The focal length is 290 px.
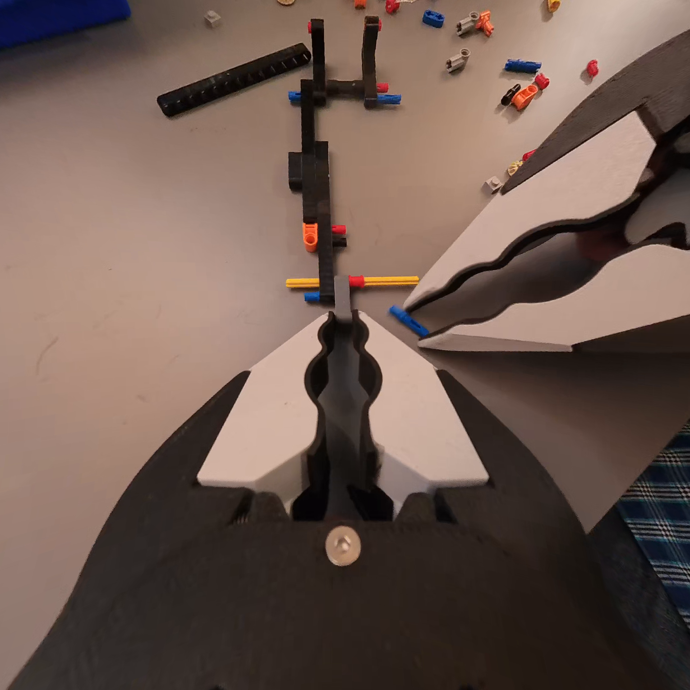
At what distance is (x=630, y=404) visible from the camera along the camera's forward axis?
6.13 inches

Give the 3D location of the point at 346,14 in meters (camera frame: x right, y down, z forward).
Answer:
(0.001, -0.238, 0.209)

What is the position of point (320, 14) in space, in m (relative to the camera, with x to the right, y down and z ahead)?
(-0.017, -0.237, 0.208)

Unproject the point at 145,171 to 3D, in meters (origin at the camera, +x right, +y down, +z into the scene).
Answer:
(-0.117, -0.101, 0.169)

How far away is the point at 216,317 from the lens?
0.153 metres

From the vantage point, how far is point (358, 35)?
0.673 ft

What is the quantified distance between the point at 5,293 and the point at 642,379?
0.340m

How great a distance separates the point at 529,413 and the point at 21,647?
244mm

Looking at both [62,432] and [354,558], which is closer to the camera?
[354,558]

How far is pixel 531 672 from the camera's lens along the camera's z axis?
0.037 m

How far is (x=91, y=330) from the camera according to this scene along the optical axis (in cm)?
14.6

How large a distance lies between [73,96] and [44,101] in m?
0.016

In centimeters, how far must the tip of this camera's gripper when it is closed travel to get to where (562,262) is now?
13.6

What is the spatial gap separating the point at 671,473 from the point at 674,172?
0.582ft

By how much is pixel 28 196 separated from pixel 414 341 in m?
0.227

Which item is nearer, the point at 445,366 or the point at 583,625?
the point at 583,625

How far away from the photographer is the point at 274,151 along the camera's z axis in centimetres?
17.9

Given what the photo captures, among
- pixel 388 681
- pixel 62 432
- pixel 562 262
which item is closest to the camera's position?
pixel 388 681

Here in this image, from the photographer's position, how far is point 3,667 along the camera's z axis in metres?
0.114

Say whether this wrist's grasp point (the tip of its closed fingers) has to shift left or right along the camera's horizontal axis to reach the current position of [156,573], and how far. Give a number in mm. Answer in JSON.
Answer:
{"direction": "left", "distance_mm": 30}

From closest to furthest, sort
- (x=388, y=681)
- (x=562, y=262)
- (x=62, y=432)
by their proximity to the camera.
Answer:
(x=388, y=681) < (x=62, y=432) < (x=562, y=262)

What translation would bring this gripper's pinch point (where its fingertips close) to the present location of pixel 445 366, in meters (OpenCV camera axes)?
(0.054, 0.027, 0.003)

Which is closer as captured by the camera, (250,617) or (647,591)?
(250,617)

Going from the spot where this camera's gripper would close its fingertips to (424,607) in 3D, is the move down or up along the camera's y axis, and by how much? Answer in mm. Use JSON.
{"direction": "down", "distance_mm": 54}

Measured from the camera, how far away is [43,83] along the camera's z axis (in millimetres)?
178

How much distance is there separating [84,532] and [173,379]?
7.3cm

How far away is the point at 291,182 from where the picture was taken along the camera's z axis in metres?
0.168
